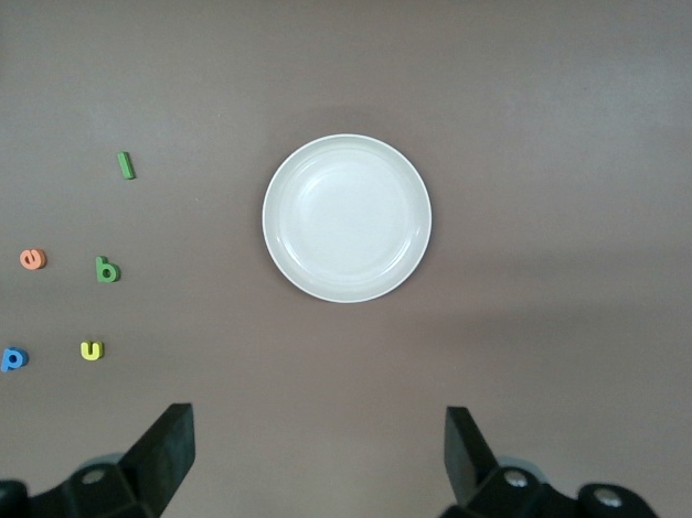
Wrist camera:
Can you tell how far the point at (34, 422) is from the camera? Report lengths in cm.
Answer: About 58.1 cm from the camera.
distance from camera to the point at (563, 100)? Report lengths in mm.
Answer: The depth is 495 mm.
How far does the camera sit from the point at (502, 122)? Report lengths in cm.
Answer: Maybe 50.1 cm.
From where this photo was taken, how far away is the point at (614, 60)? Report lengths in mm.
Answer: I'd estimate 487 mm.
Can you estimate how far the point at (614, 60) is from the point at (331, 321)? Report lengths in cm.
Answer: approx 45.7 cm
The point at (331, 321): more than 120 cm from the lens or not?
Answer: nope
